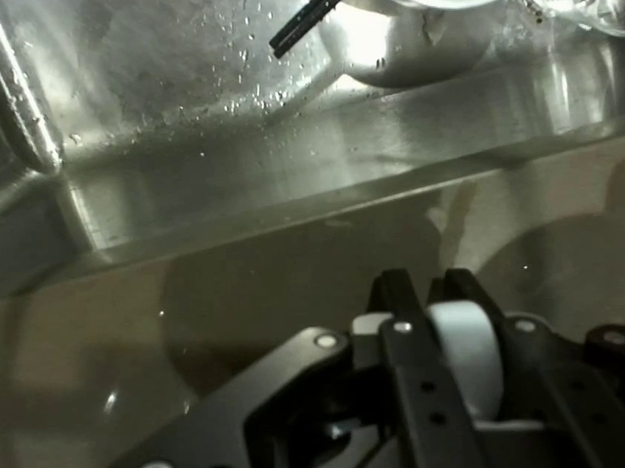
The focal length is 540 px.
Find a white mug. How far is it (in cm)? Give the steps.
Location: (468, 357)
Edge pixels: (452, 301), (497, 414)
Apparent size = √((497 - 452)² + (414 - 301)²) = 122 px
Physical size ≈ 2.9 cm
Depth = focal length × physical size / apparent size = 540 × 2.9 / 122 = 12.8 cm
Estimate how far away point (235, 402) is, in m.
0.100
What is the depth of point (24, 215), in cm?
28.5
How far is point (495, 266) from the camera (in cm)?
18.1
